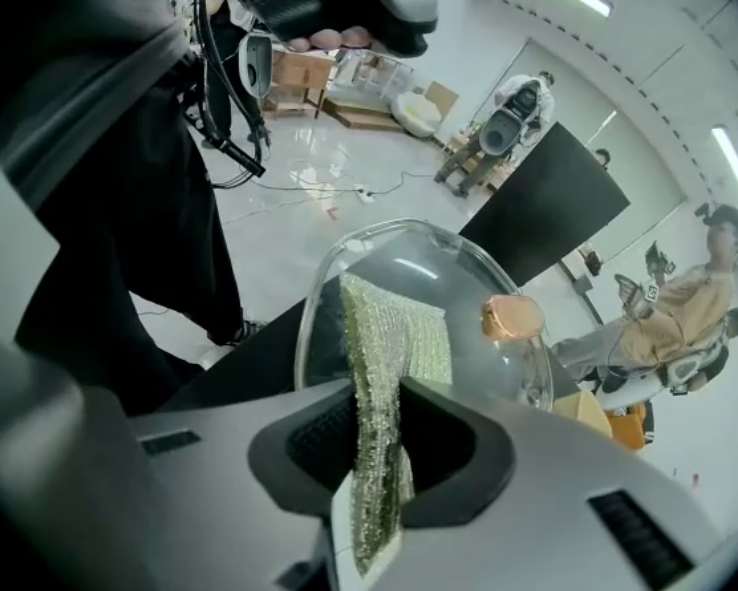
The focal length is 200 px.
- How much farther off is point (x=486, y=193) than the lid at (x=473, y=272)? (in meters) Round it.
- 2.4 meters
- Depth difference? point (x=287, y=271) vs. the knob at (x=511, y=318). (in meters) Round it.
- 0.9 meters
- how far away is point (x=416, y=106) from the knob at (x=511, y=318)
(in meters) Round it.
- 4.1 meters
